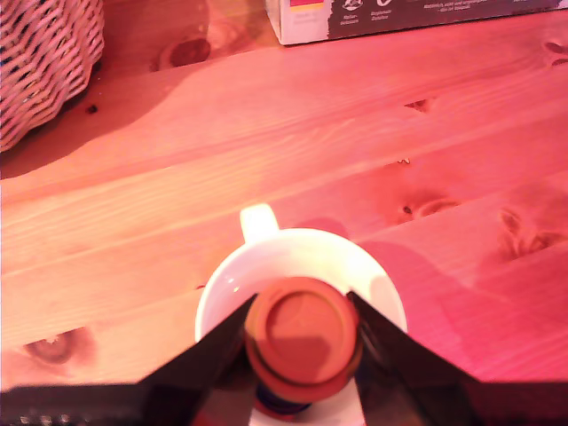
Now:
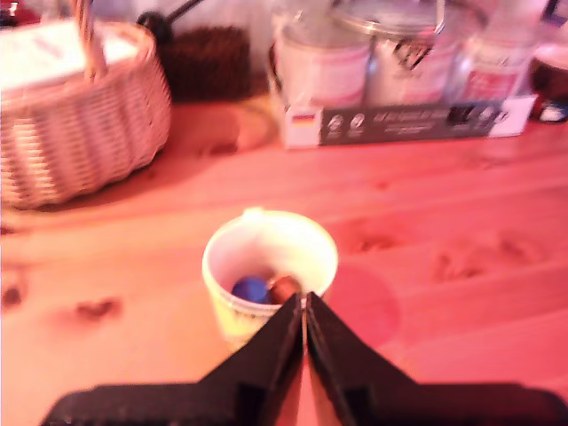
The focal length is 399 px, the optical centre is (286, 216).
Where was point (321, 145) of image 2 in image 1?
[333, 37]
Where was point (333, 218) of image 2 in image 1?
[358, 167]
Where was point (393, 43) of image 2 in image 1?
out of view
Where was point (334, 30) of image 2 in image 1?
out of view
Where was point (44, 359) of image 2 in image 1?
out of view
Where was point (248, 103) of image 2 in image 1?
out of view
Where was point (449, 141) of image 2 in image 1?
[505, 19]
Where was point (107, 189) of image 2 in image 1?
[32, 137]
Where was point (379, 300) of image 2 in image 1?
[432, 296]
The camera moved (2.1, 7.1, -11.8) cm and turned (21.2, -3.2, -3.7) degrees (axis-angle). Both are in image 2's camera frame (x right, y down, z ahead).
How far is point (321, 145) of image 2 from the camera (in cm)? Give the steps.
Same point in image 1: (333, 37)
Lens distortion: small
With the camera's turn undone = (333, 37) rotated by (-21.2, 3.2, 3.7) degrees = (357, 198)
Parallax in y = 198 − 145 = 53 px
Pixels from centre = 198 − 216 = -18 px
Depth = (focal length × move down − pixels from centre × move ahead) / parallax = (399 × 7.1 − (-18) × (-11.8)) / 53 = (2832.9 − 212.4) / 53 = 2620.5 / 53 = 49.4 cm
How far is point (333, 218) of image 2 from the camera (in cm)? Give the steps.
Same point in image 1: (358, 167)
Lens distortion: small
With the camera's turn undone = (358, 167) rotated by (-21.2, 3.2, 3.7) degrees = (382, 323)
Parallax in y = 323 − 218 = 105 px
Pixels from centre = 323 − 216 = 107 px
Depth = (focal length × move down − pixels from centre × move ahead) / parallax = (399 × 7.1 − 107 × (-11.8)) / 105 = (2832.9 − (-1262.6)) / 105 = 4095.5 / 105 = 39.0 cm
